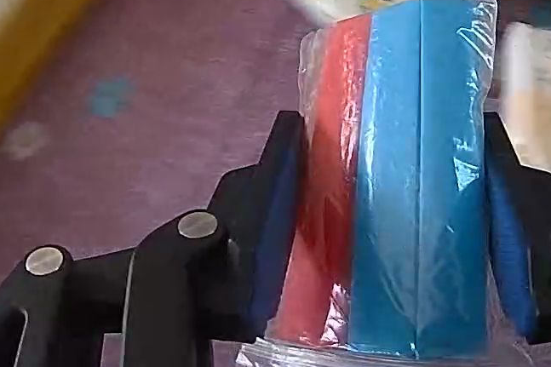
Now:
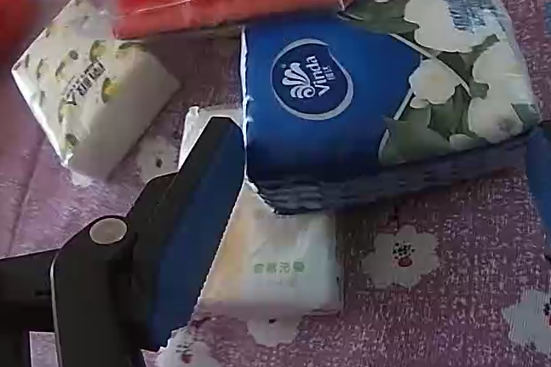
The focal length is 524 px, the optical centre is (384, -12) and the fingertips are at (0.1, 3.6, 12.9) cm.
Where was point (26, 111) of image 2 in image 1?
[277, 3]
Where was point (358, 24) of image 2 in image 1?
out of view
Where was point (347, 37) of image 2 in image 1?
out of view
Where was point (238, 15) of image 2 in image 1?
out of view
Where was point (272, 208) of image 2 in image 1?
out of view
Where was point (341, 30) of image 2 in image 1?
out of view
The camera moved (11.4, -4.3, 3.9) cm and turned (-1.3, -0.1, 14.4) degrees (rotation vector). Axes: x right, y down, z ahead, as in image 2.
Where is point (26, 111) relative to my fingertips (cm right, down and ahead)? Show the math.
In image 1: (277, 3)
Lens distortion: too large to triangulate
Depth by eye ≈ 20.5 cm
Right of the camera ≈ -17.3 cm
Down from the camera ≈ 6.0 cm
Offset = (right, down, depth) - fingertips = (-17.3, 6.0, 20.5) - (0.1, 3.6, 12.9) = (-17.4, 2.4, 7.6) cm
Is that point where the fingertips would close? no
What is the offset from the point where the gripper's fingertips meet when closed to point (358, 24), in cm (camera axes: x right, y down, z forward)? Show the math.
In image 1: out of view, so can't triangulate
Depth by eye ≈ 14.1 cm
Right of the camera = (x - centre x) · depth / focal length = (358 - 384) · 14.1 / 524 = -0.7 cm
Down from the camera = (y - centre y) · depth / focal length = (24 - (-12)) · 14.1 / 524 = 1.0 cm
Offset = (right, down, depth) - fingertips = (-0.7, 1.0, 14.1) - (0.1, 3.6, 12.9) = (-0.8, -2.6, 1.2) cm
Is that point where the fingertips would close? no
